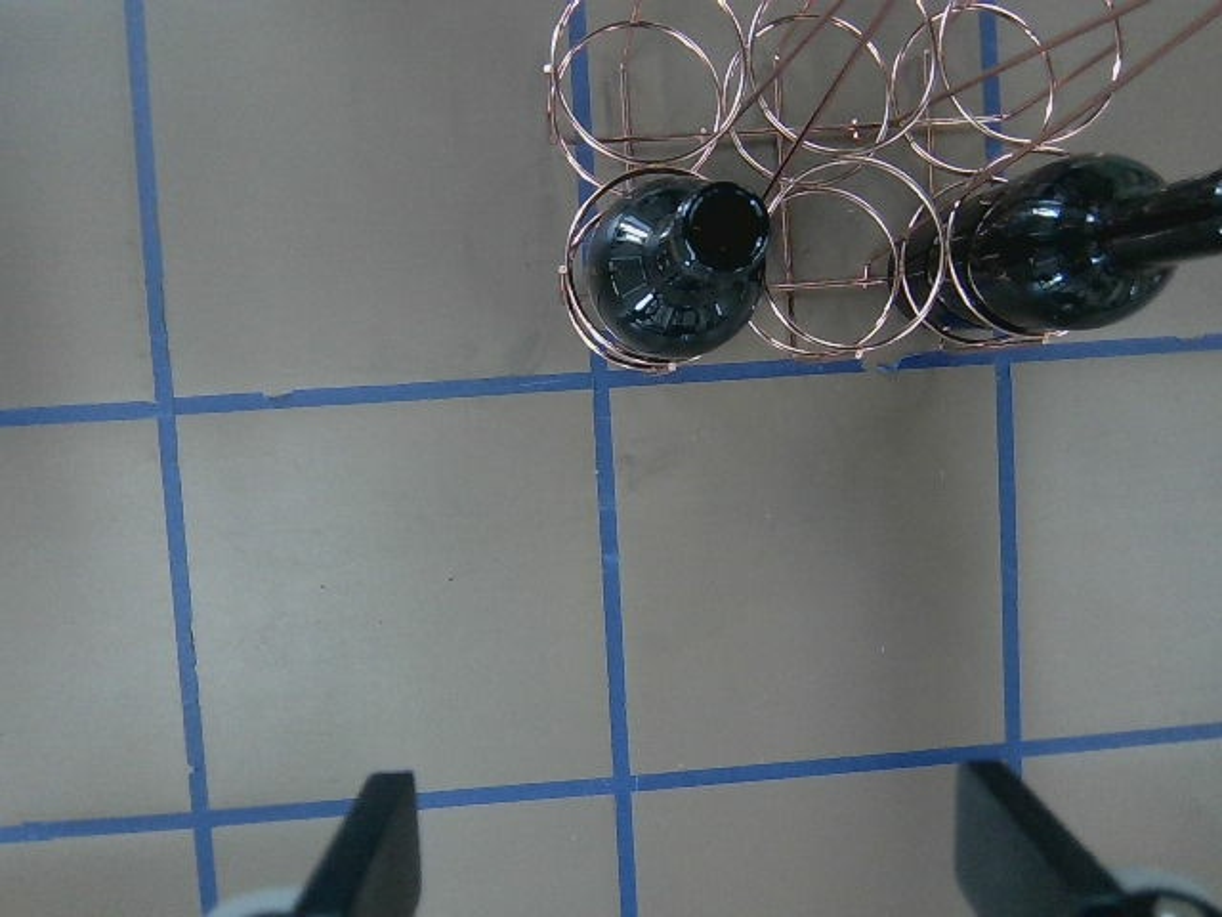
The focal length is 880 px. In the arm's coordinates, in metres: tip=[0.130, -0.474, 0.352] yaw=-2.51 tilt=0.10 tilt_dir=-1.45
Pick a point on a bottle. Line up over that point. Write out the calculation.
Bottle: at (676, 249)
Going straight down, the gripper lands at: (610, 552)
Offset right in the image ≈ 0.012 m
Offset up in the image ≈ 0.119 m
Image right, in the arm's axes = (cos(yaw), sin(yaw)) = (cos(-2.51), sin(-2.51)) = (-0.807, -0.590)
Image up, in the arm's axes = (-sin(yaw), cos(yaw)) = (0.590, -0.807)
Move = offset right × image right + offset up × image up = 0.012 × (-0.807, -0.590) + 0.119 × (0.590, -0.807) = (0.061, -0.103) m
Target = tip + move = (0.130, -0.474) + (0.061, -0.103) = (0.191, -0.577) m
Distance to move = √(0.061² + (-0.103)²) = 0.120 m
Lined up before the move (within 0.02 m)? 0.120 ≥ 0.02, so no
